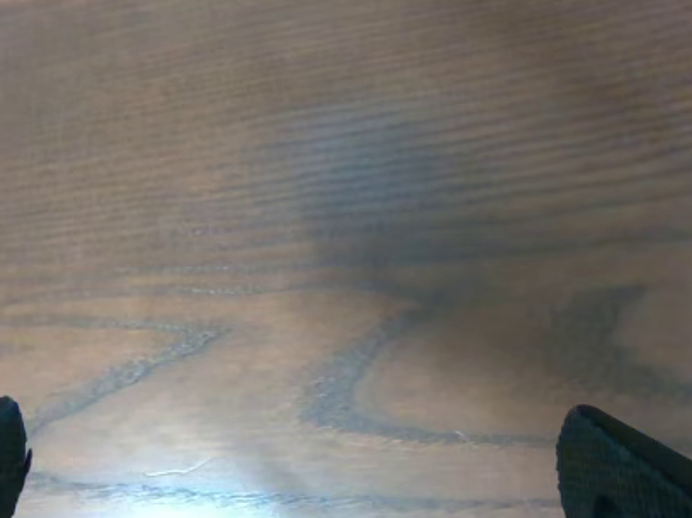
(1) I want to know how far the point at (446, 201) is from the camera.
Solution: 22.7 centimetres.
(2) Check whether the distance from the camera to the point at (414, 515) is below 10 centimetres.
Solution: No.
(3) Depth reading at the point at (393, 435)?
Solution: 21.0 centimetres.
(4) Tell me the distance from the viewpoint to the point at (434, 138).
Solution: 23.3 centimetres.
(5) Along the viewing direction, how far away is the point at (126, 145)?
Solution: 24.2 centimetres.
